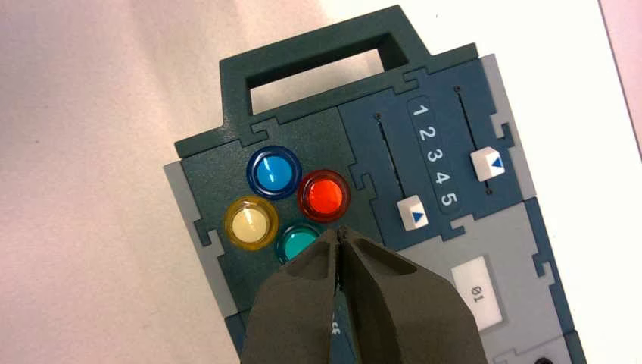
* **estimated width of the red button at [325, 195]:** 3.2 cm
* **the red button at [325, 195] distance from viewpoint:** 19.4 cm
